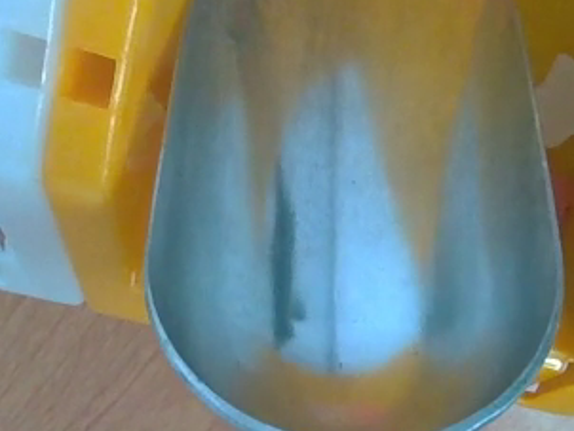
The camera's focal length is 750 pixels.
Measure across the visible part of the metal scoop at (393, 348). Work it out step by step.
True size ≈ 5.2 cm
Opposite edges: (164, 348), (548, 348)
Size in pixels = 548 - 164 = 384 px
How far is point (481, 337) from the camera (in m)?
0.106
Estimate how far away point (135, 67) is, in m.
0.105
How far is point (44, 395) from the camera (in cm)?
20.6
